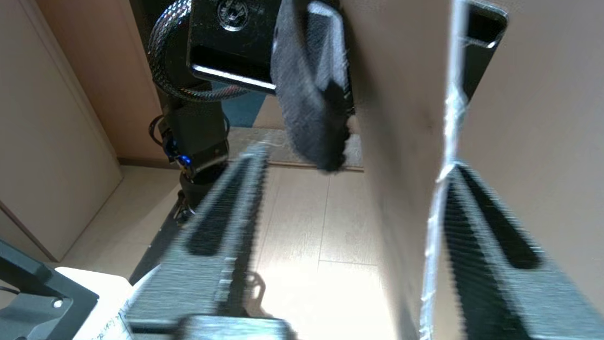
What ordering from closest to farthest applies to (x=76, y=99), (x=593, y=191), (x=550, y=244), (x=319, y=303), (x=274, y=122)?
(x=593, y=191), (x=550, y=244), (x=319, y=303), (x=76, y=99), (x=274, y=122)

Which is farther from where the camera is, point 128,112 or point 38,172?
point 128,112

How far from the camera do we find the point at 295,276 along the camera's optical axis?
1.126 meters

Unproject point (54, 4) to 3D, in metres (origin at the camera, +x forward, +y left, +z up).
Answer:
(1.112, 0.766, 0.515)

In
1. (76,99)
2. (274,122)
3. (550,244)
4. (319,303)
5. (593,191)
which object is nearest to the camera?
(593,191)

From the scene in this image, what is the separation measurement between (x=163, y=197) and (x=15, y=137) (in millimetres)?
524

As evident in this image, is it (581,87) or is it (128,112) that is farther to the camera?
(128,112)

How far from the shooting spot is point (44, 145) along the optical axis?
46.02 inches

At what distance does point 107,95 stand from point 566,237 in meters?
1.451

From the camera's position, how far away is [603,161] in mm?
331

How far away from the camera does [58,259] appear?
1.246 metres

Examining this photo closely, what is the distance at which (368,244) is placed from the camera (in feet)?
3.856

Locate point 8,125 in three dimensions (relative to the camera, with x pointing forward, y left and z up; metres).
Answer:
(1.052, 0.858, 0.129)

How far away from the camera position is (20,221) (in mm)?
1103

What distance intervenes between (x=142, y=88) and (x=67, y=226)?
0.562 meters

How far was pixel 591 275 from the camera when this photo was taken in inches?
13.45

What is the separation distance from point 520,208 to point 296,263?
31.30 inches

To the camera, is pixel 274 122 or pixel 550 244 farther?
pixel 274 122

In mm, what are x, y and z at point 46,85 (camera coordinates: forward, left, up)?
(1164, 831, 274)

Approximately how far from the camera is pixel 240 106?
1.918 metres

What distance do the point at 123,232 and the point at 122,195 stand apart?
22.4 centimetres

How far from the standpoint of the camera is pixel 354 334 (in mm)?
958

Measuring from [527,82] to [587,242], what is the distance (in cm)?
24.2
